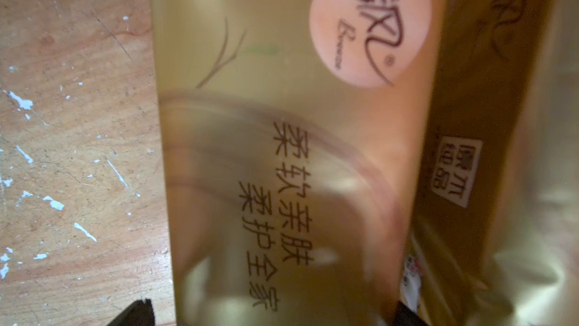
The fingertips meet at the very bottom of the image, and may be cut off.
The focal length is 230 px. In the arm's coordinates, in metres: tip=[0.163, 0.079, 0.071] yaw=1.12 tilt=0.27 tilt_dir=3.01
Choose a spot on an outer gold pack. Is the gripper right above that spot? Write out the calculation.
Outer gold pack: at (524, 194)
Going straight down, the gripper lands at: (273, 315)
Error right in the picture ≈ 0.076 m
Error up in the picture ≈ 0.051 m
Picture right, in the arm's axes = (cos(yaw), sin(yaw)) = (cos(1.12), sin(1.12)) = (0.436, 0.900)
Picture up, in the arm's axes = (-sin(yaw), cos(yaw)) = (-0.900, 0.436)
Move = error right × picture right + error up × picture up = 0.076 × (0.436, 0.900) + 0.051 × (-0.900, 0.436) = (-0.013, 0.091) m
Goal = tip + move = (0.163, 0.079) + (-0.013, 0.091) = (0.150, 0.170) m
Distance to move = √((-0.013)² + 0.091²) = 0.092 m
Lined up (within 0.02 m)? 0.092 ≥ 0.02, so no
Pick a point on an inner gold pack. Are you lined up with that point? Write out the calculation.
Inner gold pack: at (288, 176)
Going straight down, the gripper lands at: (273, 315)
Error right in the picture ≈ 0.005 m
Error up in the picture ≈ 0.056 m
Picture right, in the arm's axes = (cos(yaw), sin(yaw)) = (cos(1.12), sin(1.12)) = (0.436, 0.900)
Picture up, in the arm's axes = (-sin(yaw), cos(yaw)) = (-0.900, 0.436)
Move = error right × picture right + error up × picture up = 0.005 × (0.436, 0.900) + 0.056 × (-0.900, 0.436) = (-0.048, 0.029) m
Goal = tip + move = (0.163, 0.079) + (-0.048, 0.029) = (0.115, 0.108) m
Distance to move = √((-0.048)² + 0.029²) = 0.056 m
Lined up (within 0.02 m)? 0.056 ≥ 0.02, so no
